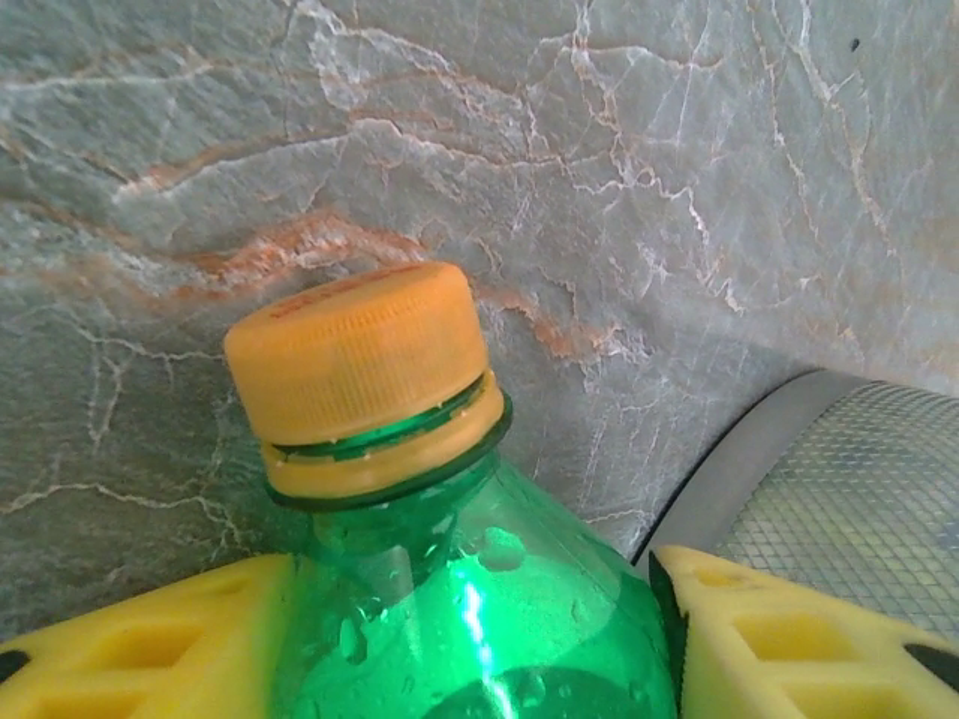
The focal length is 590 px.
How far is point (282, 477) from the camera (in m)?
0.07
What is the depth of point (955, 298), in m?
0.30
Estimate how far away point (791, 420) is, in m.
0.18
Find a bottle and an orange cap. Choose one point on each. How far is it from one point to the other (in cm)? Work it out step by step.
Bottle: at (451, 595), depth ~ 6.8 cm
Orange cap: at (351, 355), depth ~ 6.4 cm
Offset in the image plane ~ 3.0 cm
Depth offset = 6.8 - 6.4 = 0.4 cm
Straight-line distance = sqrt(offset in the image plane**2 + depth offset**2) = sqrt(3.0**2 + 0.4**2) = 3.0 cm
